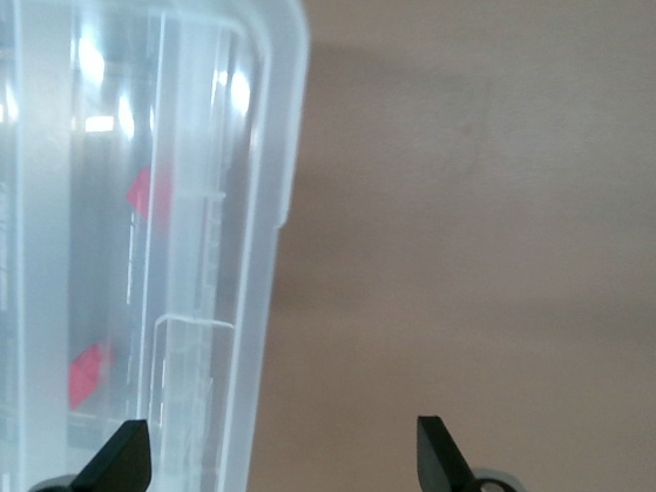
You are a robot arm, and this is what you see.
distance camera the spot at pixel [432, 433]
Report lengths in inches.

It's roughly 5.2 in from the lens.

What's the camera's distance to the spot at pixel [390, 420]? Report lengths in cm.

Depth: 40.8 cm.

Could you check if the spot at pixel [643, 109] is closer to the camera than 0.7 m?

yes

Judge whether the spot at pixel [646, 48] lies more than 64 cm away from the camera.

no

